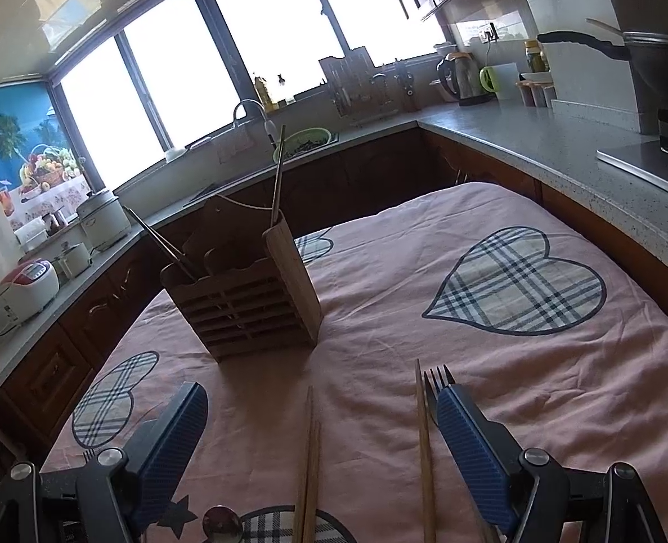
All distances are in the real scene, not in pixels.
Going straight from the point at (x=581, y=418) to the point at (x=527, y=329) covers 10.3 centimeters.
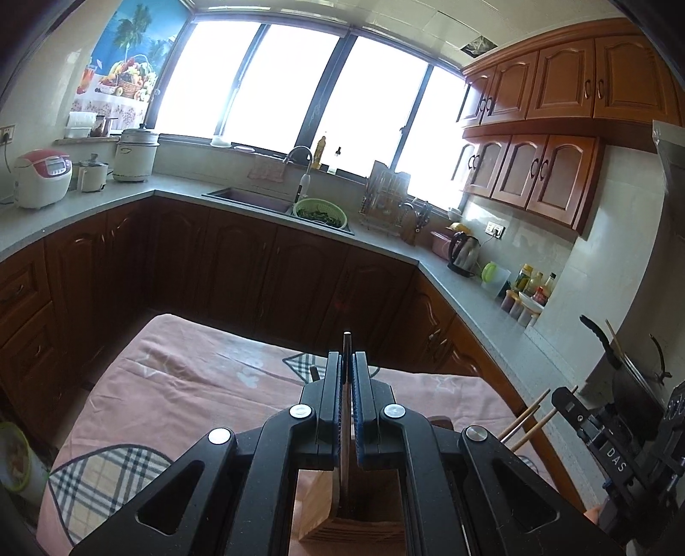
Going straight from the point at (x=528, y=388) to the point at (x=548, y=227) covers 96.9 centimeters.
